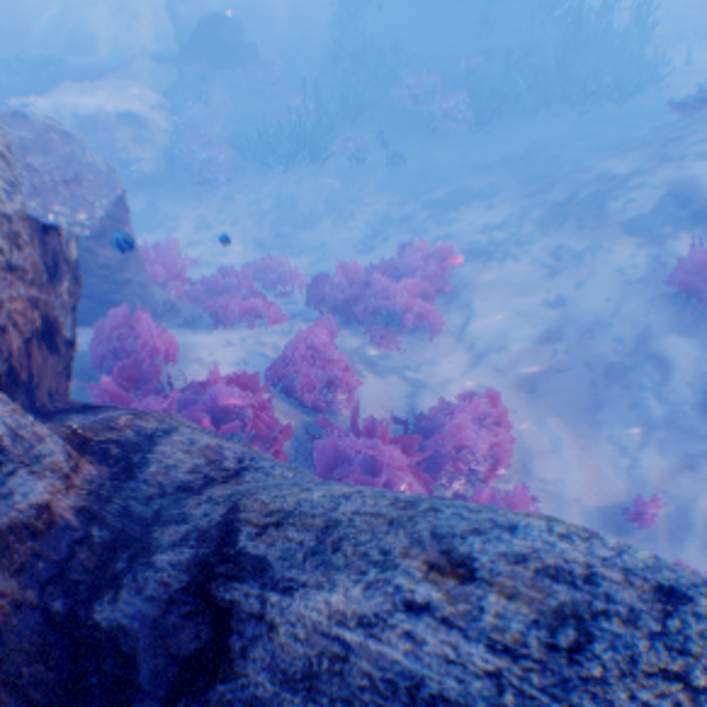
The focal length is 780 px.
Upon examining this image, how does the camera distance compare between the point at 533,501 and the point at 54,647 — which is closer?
the point at 54,647

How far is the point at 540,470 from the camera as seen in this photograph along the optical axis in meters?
9.22

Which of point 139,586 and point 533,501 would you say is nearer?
point 139,586

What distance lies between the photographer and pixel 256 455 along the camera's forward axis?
4930 millimetres

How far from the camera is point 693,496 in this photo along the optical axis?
881cm

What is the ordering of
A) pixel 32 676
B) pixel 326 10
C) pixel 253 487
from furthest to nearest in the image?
pixel 326 10, pixel 253 487, pixel 32 676

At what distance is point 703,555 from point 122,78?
1891cm

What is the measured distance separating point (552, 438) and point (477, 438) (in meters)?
1.45

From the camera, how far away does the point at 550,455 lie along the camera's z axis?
941 centimetres

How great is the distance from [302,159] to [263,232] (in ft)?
8.16

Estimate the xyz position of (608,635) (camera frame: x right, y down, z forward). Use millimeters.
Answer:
(896, 1007, 2705)

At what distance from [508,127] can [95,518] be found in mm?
17616

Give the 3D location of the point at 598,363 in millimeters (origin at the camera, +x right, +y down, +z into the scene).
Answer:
(3185, 195, 10514)

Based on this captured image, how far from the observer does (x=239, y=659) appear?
3.02 metres

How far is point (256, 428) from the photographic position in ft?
26.2

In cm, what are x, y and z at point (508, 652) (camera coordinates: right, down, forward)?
(55, 107, 270)

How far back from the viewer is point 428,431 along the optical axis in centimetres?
899

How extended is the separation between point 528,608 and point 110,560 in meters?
2.04

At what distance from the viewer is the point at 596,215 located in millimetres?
13360

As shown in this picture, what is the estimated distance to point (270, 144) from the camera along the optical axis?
65.6 ft

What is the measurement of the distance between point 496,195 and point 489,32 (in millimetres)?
6769

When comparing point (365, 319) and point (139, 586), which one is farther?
point (365, 319)

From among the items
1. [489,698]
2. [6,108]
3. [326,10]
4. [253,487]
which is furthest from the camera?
[326,10]
